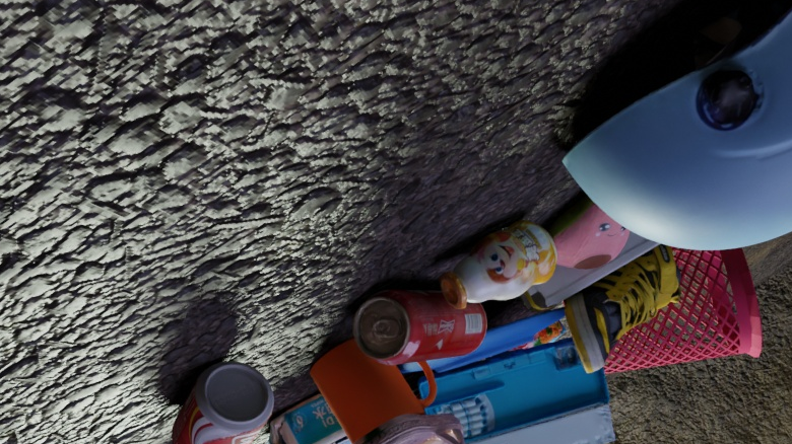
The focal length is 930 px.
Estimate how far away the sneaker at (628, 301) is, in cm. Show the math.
Edges: (573, 341), (678, 276)
True span across the view ≈ 14.0 cm
Span in the image = √((678 − 573)² + (341 − 276)²) = 123 px
Distance = focal length × true span / span in the image = 930 × 14.0 / 123 = 105.9 cm
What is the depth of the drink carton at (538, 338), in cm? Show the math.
Edges: (509, 350), (565, 322)
True span across the view ≈ 8.8 cm
Span in the image = √((565 − 509)² + (350 − 322)²) = 63 px
Distance = focal length × true span / span in the image = 930 × 8.8 / 63 = 129.9 cm
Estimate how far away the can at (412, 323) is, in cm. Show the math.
Edges: (353, 327), (487, 327)
True span across the view ≈ 12.6 cm
Span in the image = 487 − 353 = 134 px
Distance = focal length × true span / span in the image = 930 × 12.6 / 134 = 87.4 cm
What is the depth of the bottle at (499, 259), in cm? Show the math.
Edges: (442, 294), (553, 239)
True span across the view ≈ 11.3 cm
Span in the image = √((553 − 442)² + (294 − 239)²) = 124 px
Distance = focal length × true span / span in the image = 930 × 11.3 / 124 = 84.8 cm
